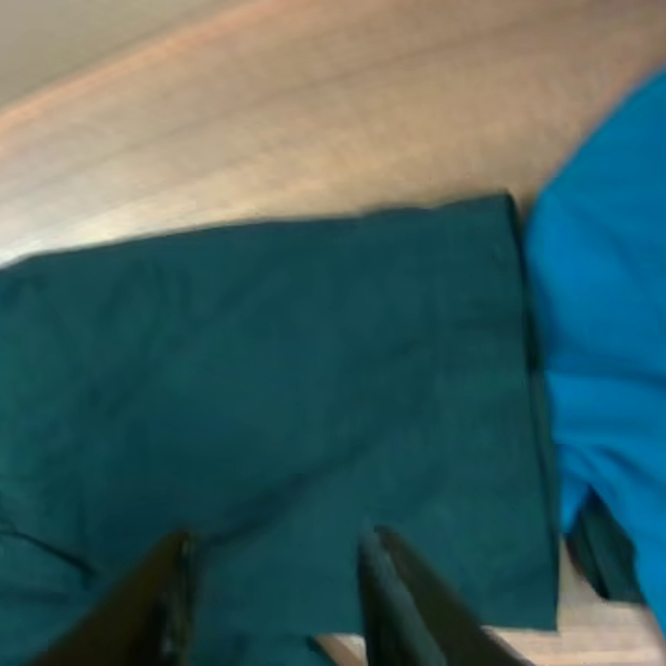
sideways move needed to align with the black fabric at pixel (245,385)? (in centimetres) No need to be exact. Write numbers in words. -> three centimetres left
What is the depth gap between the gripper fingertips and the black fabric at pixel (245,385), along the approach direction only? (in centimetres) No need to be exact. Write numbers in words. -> thirty centimetres
